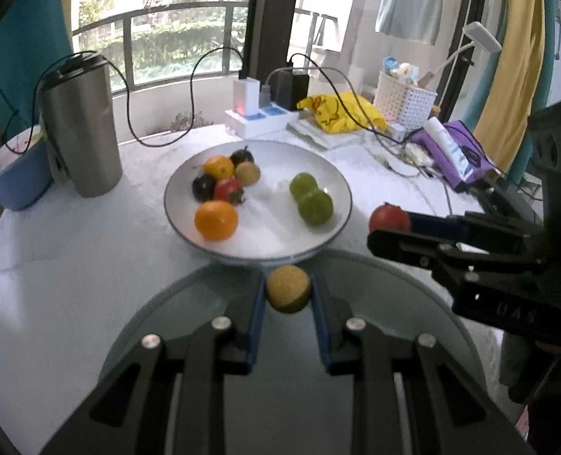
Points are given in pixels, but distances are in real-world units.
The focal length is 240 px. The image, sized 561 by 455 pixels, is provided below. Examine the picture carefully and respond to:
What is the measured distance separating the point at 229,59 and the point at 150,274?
74.83 inches

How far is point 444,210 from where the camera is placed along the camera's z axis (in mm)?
267

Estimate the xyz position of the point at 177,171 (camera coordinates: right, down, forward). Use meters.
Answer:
(-0.106, -0.056, 0.218)

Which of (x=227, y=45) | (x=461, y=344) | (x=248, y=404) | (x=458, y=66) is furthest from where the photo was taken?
(x=227, y=45)

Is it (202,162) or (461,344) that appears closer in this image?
(461,344)

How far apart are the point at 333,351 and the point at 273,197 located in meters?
0.185

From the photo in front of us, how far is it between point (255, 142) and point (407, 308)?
0.244m

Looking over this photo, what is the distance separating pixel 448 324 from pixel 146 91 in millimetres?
1897

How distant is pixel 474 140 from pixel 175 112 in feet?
5.875

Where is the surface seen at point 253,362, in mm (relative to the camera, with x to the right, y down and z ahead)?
(-10, 47, 72)

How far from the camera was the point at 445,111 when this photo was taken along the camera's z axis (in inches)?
28.89

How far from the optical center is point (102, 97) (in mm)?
161

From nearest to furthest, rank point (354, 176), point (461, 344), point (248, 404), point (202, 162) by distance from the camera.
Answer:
point (248, 404)
point (461, 344)
point (202, 162)
point (354, 176)

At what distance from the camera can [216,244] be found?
18.3 centimetres

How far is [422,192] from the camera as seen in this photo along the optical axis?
0.944 ft

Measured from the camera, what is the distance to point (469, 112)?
783mm

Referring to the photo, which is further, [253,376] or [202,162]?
[202,162]

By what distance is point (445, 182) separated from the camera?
1.025 feet

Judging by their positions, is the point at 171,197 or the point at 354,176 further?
the point at 354,176

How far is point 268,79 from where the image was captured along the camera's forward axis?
330 mm

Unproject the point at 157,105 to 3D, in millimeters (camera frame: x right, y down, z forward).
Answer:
(-912, -889, 1381)

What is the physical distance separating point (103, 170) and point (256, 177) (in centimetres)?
18.4

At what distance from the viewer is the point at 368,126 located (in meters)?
0.346
